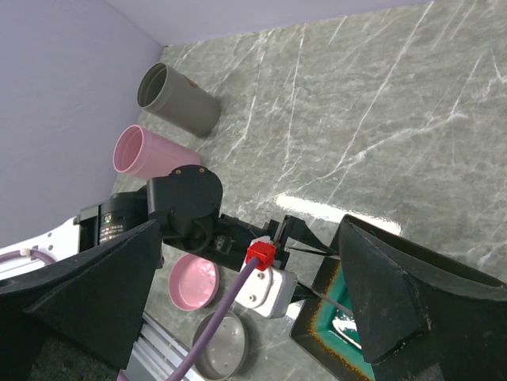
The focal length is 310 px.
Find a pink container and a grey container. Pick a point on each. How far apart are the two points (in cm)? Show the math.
Pink container: pixel (145, 155), depth ≈ 61.3 cm
Grey container: pixel (168, 94), depth ≈ 62.8 cm
Gap across the image ≈ 13.0 cm
Depth gap = 62.8 − 61.3 = 1.5 cm
Total distance = √(gap across the image² + depth gap²) = √(13.0² + 1.5²) = 13.1 cm
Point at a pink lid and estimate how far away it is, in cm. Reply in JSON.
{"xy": [194, 275], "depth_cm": 63.3}
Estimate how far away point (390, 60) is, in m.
0.512
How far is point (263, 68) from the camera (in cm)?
68.7
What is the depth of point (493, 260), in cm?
36.6
